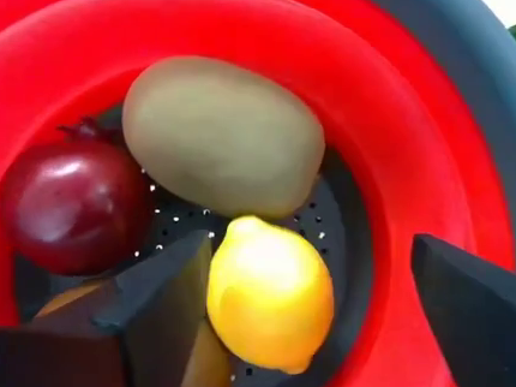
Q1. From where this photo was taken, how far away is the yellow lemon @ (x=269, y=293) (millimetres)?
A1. The camera is 115 millimetres from the yellow lemon @ (x=269, y=293).

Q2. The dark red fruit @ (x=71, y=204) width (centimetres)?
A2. Around 4.4 centimetres, I'd say.

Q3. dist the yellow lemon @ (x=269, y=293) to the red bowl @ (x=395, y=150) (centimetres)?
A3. I get 6.2 centimetres.

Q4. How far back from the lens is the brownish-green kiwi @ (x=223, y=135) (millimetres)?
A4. The camera is 118 millimetres from the brownish-green kiwi @ (x=223, y=135).

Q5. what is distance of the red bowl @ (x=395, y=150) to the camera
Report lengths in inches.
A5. About 5.1 inches from the camera.

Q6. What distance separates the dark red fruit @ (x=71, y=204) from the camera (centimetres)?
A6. About 11.7 centimetres.

